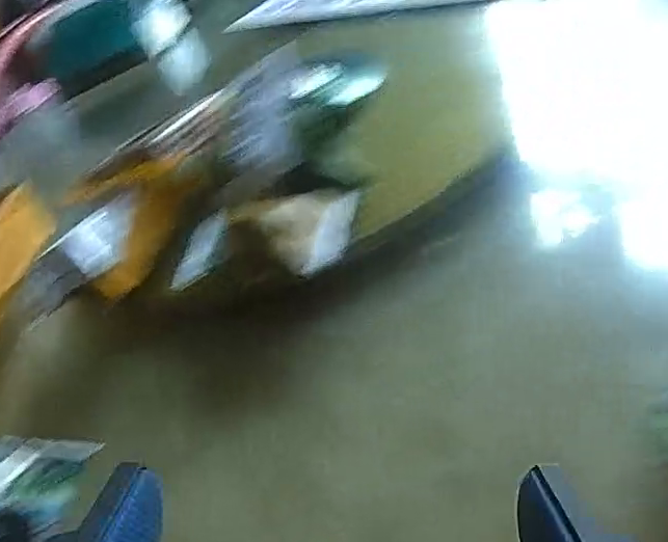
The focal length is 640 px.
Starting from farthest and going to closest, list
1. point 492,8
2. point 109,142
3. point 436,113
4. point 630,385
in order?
1. point 109,142
2. point 492,8
3. point 436,113
4. point 630,385

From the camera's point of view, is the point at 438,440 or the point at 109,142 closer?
the point at 438,440

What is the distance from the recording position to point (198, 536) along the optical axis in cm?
22.4

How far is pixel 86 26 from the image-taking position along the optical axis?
587 millimetres

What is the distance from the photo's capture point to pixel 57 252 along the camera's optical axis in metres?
0.285

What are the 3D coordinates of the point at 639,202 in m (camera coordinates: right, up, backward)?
(0.129, 0.030, -0.249)

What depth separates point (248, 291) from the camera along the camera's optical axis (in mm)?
310

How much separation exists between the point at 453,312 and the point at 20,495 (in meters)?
0.190

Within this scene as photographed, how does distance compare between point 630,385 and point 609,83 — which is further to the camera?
point 609,83

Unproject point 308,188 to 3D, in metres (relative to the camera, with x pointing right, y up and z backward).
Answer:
(-0.012, 0.037, -0.285)

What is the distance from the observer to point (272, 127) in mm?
296

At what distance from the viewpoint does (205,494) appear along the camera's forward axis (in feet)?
0.779

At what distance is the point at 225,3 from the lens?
673 mm

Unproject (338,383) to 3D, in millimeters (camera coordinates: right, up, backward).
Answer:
(2, -44, -251)

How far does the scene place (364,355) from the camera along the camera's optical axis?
0.842 ft

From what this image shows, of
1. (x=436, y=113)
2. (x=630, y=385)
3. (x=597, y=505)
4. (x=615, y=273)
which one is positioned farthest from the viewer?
(x=436, y=113)

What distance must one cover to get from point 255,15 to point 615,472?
0.517 metres

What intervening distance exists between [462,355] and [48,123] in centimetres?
57.1

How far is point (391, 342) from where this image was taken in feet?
0.839

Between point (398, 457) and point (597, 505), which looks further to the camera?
point (398, 457)

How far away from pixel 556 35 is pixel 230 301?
24.7 cm

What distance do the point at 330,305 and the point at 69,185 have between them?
0.310 meters

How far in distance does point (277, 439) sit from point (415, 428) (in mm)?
56
